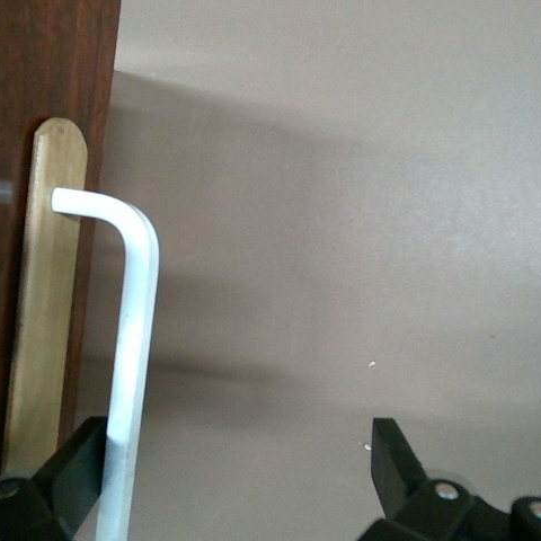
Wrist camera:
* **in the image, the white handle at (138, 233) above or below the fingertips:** above
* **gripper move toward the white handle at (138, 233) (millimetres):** left 29 / up 77 / back 27
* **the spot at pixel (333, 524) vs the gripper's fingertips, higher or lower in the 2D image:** lower
